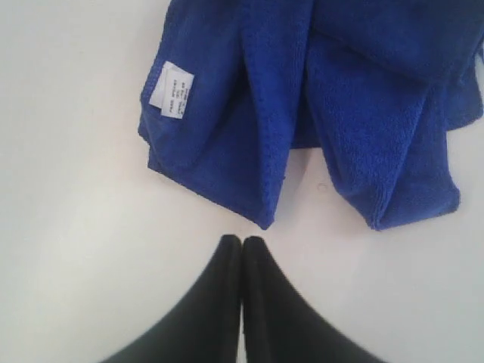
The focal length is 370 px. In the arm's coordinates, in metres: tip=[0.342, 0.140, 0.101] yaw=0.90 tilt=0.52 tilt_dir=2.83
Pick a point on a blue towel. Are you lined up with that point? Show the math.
Blue towel: at (288, 79)
Where the gripper would land: (268, 242)
Offset right in the image ≈ 0.012 m
Offset up in the image ≈ 0.089 m
Image right, in the arm's axes = (cos(yaw), sin(yaw)) = (cos(0.90), sin(0.90)) = (0.622, 0.783)
Image up, in the arm's axes = (-sin(yaw), cos(yaw)) = (-0.783, 0.622)
Move = offset right * image right + offset up * image up = 0.012 * (0.622, 0.783) + 0.089 * (-0.783, 0.622) = (-0.062, 0.065) m
Goal = tip + move = (0.342, 0.140) + (-0.062, 0.065) = (0.280, 0.205) m
Length of the move = sqrt((-0.062)^2 + 0.065^2) = 0.090 m
Lined up (within 0.02 m)? 0.090 >= 0.02, so no
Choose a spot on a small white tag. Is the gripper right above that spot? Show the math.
Small white tag: at (170, 94)
Where the gripper would land: (268, 242)
Offset right in the image ≈ -0.050 m
Offset up in the image ≈ 0.079 m
Image right, in the arm's axes = (cos(yaw), sin(yaw)) = (cos(0.90), sin(0.90)) = (0.622, 0.783)
Image up, in the arm's axes = (-sin(yaw), cos(yaw)) = (-0.783, 0.622)
Move = offset right * image right + offset up * image up = -0.050 * (0.622, 0.783) + 0.079 * (-0.783, 0.622) = (-0.093, 0.010) m
Goal = tip + move = (0.342, 0.140) + (-0.093, 0.010) = (0.249, 0.150) m
Length of the move = sqrt((-0.093)^2 + 0.010^2) = 0.094 m
Lined up (within 0.02 m)? 0.094 >= 0.02, so no
